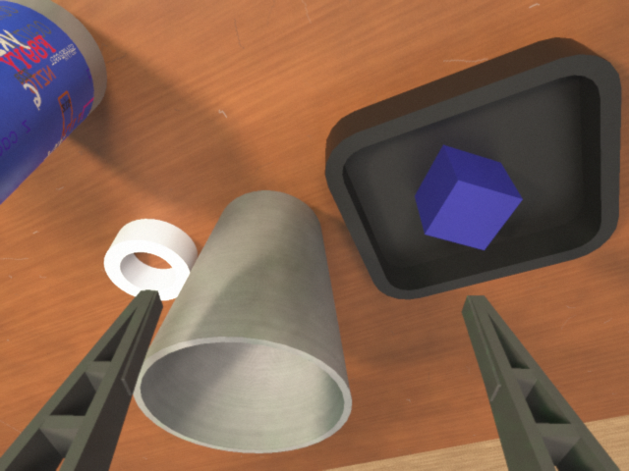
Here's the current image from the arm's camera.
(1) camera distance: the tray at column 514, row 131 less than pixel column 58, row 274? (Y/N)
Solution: Y.
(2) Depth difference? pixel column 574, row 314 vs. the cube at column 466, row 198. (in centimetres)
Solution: 10.1
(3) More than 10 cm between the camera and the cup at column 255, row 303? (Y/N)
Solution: Y.
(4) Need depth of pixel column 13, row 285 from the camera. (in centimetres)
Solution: 29.3
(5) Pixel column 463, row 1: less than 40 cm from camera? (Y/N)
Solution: Y.
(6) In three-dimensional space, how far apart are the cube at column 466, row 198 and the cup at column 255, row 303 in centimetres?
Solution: 10.6
